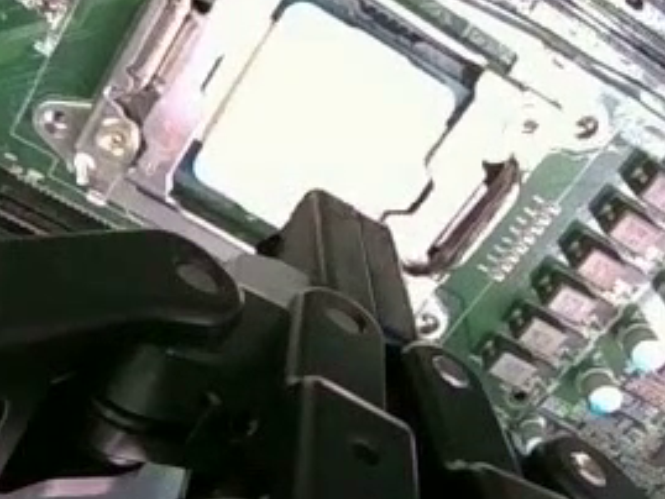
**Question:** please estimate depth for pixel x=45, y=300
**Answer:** Around 0.096 metres

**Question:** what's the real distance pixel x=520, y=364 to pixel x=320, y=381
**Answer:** Around 0.136 metres

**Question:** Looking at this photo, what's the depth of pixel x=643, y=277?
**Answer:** Around 0.227 metres

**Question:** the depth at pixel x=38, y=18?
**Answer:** Around 0.194 metres

